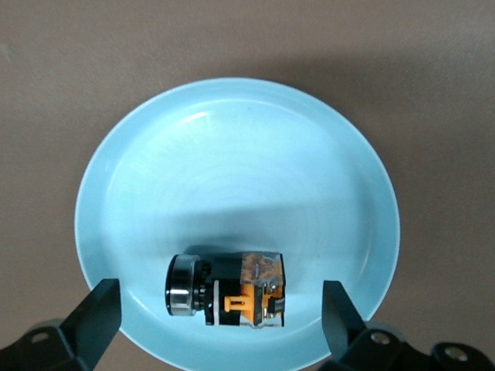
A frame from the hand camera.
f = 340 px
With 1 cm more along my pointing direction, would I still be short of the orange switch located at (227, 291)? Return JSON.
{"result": true}
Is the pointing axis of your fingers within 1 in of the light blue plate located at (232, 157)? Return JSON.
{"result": false}
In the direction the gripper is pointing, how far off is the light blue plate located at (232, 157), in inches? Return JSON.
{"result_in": 1.5}
